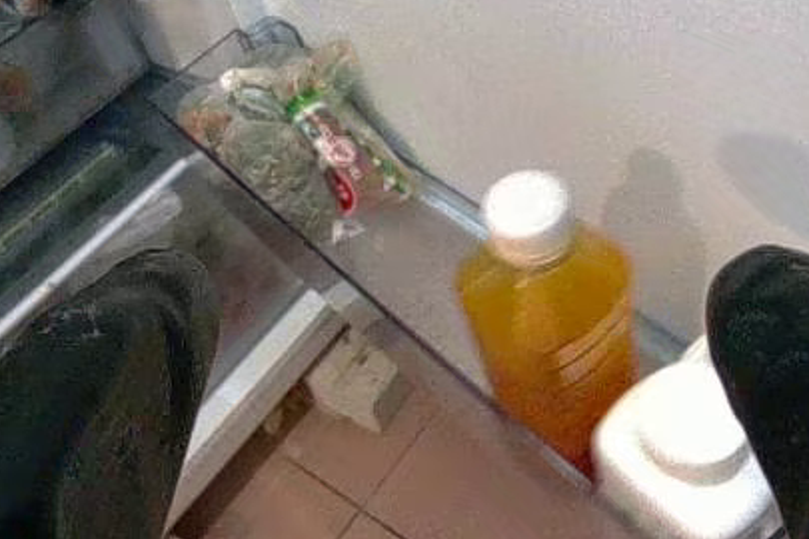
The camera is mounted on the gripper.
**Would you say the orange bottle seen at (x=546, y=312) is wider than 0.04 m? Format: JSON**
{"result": true}

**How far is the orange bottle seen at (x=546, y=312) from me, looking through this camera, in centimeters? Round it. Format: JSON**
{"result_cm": 30}

